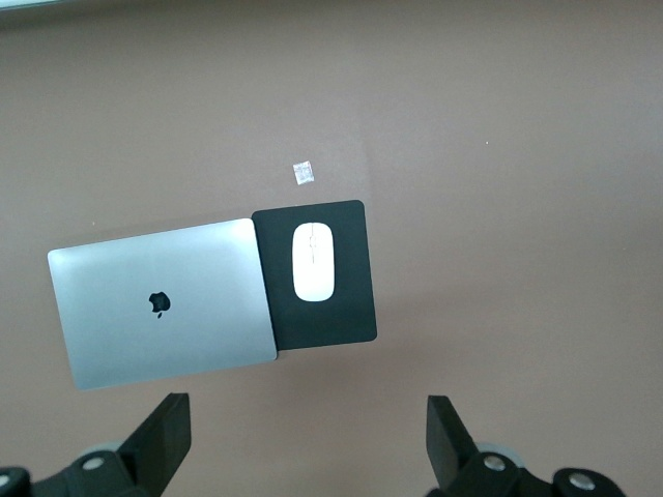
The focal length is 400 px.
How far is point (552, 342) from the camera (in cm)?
59.3
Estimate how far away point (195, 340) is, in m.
0.58
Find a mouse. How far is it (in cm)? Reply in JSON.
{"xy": [314, 262], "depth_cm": 57.6}
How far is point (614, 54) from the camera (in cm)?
55.9
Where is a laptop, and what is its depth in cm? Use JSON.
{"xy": [162, 300], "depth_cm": 57.7}
